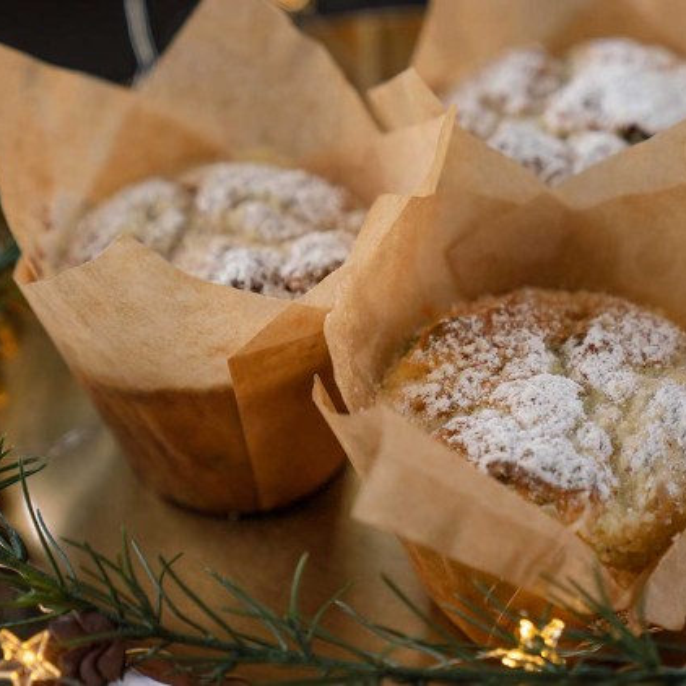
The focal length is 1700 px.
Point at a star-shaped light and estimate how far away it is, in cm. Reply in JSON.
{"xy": [532, 647], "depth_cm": 29.2}
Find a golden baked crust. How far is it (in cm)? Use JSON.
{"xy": [577, 410], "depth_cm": 32.9}
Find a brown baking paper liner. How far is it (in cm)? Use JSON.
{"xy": [608, 247], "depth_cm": 36.5}
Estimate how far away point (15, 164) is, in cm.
37.3
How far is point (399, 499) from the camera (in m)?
0.288
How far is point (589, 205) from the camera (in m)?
0.359
